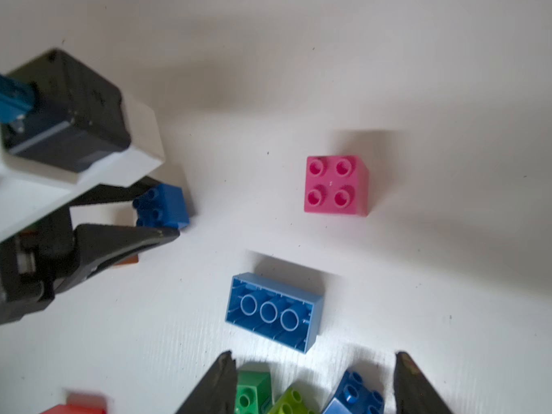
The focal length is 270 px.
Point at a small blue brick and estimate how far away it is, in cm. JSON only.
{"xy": [161, 207], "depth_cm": 21.0}
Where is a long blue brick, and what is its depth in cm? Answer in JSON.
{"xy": [273, 310], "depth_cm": 18.5}
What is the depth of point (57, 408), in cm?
26.4
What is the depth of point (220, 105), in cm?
22.4
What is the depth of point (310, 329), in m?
0.173
